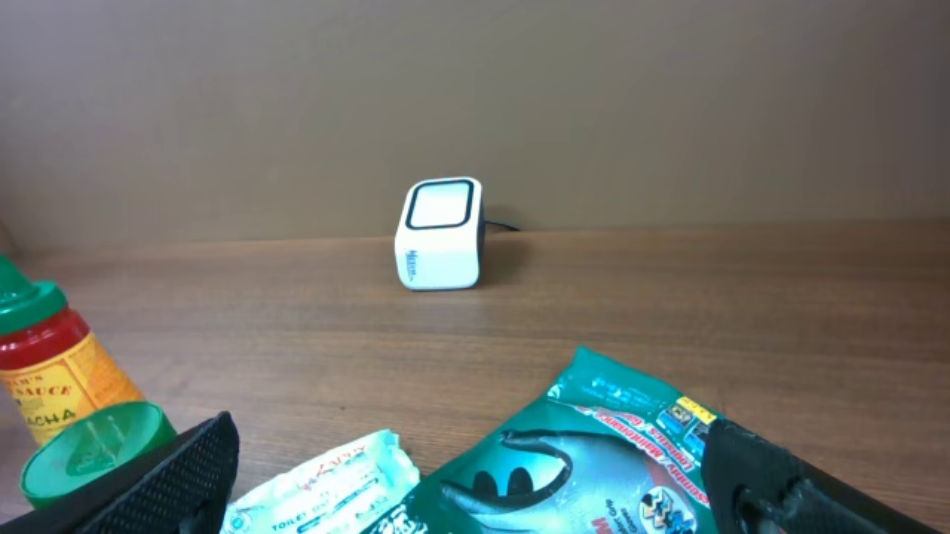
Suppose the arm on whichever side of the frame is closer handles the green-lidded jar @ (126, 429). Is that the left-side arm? yes
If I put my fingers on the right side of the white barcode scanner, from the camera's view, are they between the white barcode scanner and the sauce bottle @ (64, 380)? no
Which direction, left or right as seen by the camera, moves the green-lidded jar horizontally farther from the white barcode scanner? left
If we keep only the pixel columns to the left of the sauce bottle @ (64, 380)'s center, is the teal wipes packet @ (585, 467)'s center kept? no
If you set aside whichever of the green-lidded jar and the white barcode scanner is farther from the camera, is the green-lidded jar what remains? yes
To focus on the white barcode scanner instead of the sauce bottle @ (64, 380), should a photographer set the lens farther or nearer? farther
